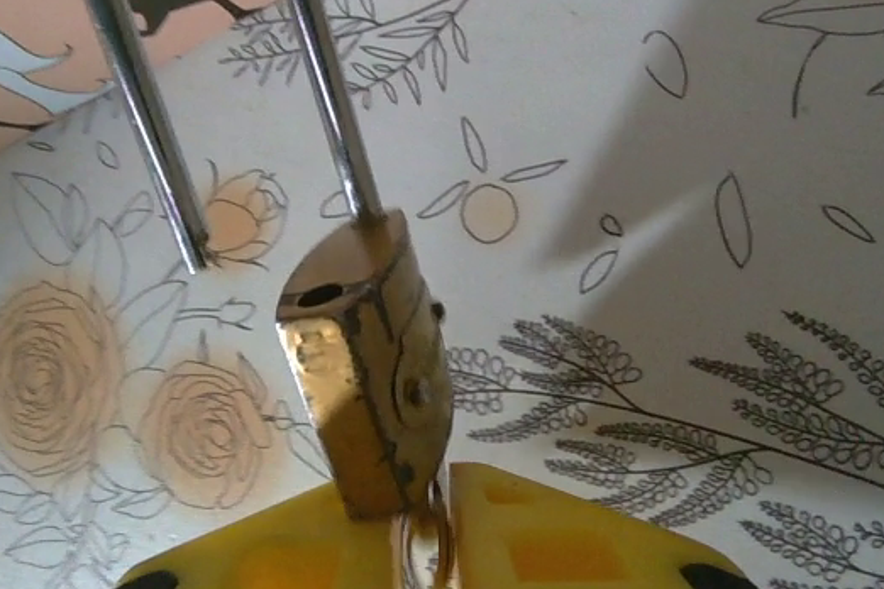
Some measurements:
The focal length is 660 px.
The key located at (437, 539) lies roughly 0.7 centimeters from the fingertips.
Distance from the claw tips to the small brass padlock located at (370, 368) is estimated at 3.5 centimeters.
